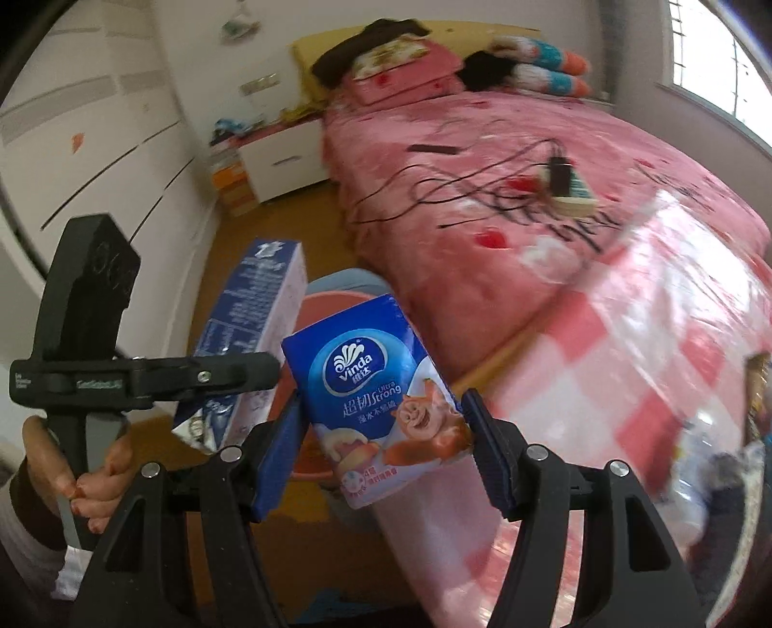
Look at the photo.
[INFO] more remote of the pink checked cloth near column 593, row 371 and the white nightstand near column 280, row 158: white nightstand
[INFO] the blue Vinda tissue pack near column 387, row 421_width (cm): 5.0
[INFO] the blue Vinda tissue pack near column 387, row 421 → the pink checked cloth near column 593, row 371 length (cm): 14.6
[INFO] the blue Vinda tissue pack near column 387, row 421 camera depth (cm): 9.7
